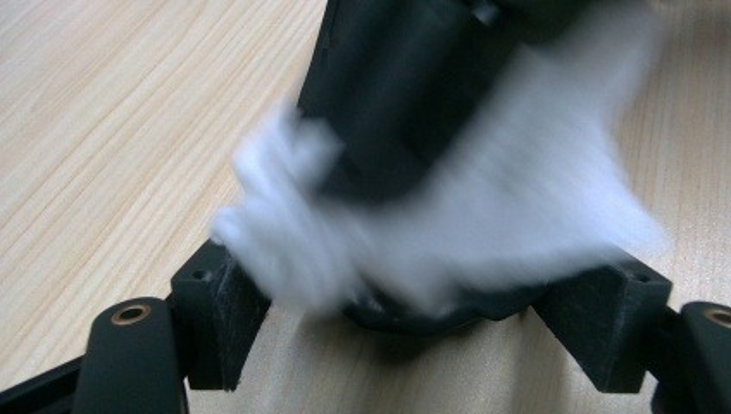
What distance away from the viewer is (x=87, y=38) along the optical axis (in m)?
0.227

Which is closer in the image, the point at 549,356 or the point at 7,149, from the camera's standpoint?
the point at 549,356

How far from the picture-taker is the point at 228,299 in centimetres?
7.1

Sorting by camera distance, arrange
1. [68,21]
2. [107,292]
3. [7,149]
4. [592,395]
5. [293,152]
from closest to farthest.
[293,152] < [592,395] < [107,292] < [7,149] < [68,21]

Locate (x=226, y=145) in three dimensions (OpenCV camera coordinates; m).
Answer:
(-0.059, -0.026, 0.157)

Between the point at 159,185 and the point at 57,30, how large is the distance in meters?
0.178

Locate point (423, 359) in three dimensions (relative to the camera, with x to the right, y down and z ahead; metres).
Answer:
(0.016, 0.041, 0.102)

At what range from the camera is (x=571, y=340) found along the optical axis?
2.97 inches

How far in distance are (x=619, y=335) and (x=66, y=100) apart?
256 millimetres

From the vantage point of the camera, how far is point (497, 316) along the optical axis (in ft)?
0.291

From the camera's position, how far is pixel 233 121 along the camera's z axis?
0.537 ft

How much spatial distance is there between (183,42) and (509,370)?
21.8 cm

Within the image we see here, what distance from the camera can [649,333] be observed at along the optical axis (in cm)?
6.4

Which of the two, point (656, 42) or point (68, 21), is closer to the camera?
point (656, 42)

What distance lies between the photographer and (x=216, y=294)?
0.067 meters

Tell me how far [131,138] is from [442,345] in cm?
16.2

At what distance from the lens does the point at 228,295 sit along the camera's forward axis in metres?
0.071

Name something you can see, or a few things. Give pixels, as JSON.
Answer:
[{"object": "wipe", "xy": [519, 197]}]
